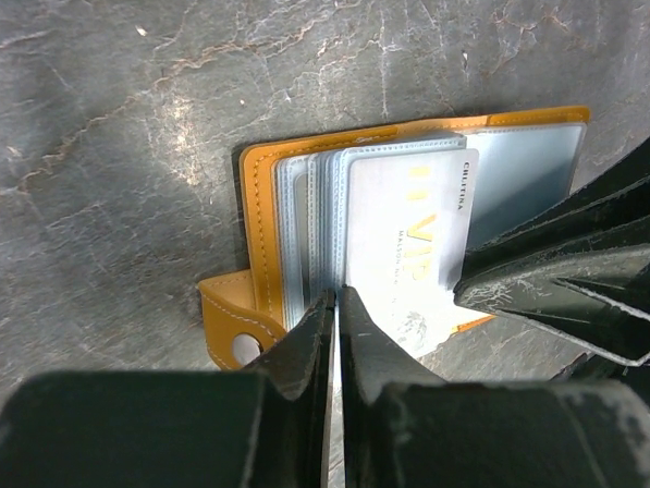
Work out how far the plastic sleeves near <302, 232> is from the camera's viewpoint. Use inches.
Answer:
around 5.4 inches
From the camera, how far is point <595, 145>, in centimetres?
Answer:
around 24.1 centimetres
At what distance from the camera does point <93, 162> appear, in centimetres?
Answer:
around 10.5 centimetres
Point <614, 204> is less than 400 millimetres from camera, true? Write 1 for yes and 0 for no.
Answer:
1
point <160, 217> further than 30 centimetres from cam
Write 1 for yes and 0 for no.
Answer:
0
